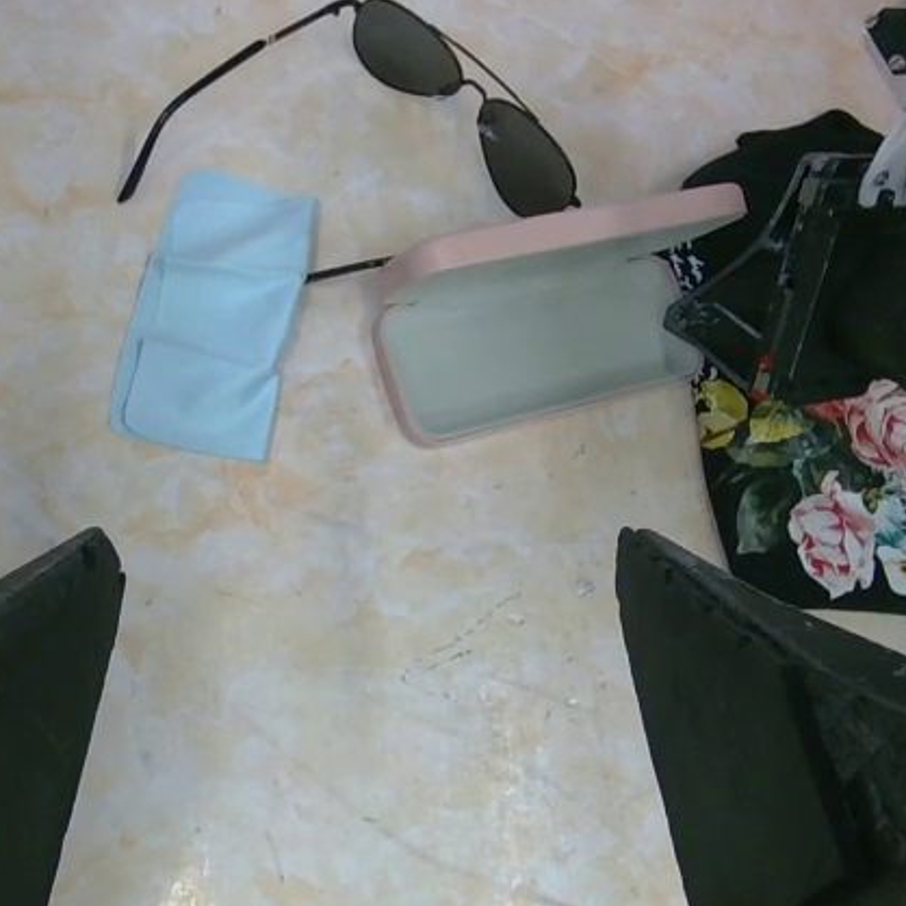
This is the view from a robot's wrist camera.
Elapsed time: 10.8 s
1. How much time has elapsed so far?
10.8 seconds
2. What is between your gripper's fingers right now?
Nothing, they're open and empty.
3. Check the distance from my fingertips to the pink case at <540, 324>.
Close to 29.7 centimeters.
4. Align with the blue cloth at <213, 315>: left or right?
Left.
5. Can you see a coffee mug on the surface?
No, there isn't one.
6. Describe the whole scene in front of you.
A pair of dark-lensed sunglasses, a folded light blue cloth and an open pink case lie on a pale, mottled surface. On the right is black fabric with a floral print, partly covered by another gripper-like device. Two dark gripper fingers reach in from the lower left and right edges.
